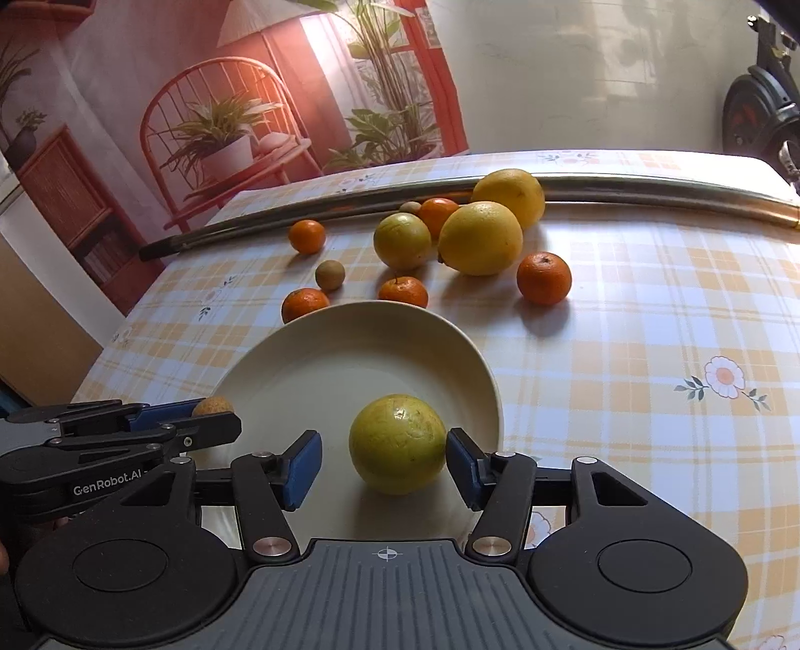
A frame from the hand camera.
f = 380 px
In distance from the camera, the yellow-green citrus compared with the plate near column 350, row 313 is closer.
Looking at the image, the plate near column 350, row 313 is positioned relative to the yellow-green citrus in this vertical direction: up.
